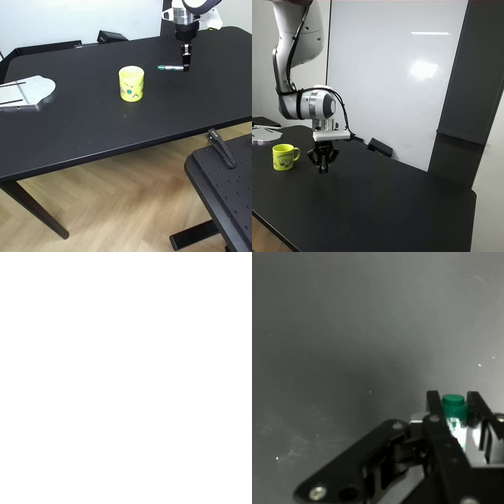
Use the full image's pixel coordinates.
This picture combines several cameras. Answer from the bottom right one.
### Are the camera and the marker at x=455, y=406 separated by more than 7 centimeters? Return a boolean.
true

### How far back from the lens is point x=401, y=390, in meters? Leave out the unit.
0.222

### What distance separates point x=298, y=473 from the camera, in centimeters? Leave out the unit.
24.3

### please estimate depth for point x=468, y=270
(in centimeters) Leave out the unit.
20.1

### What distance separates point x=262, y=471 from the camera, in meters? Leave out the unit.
0.246

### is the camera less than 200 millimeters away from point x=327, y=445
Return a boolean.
false

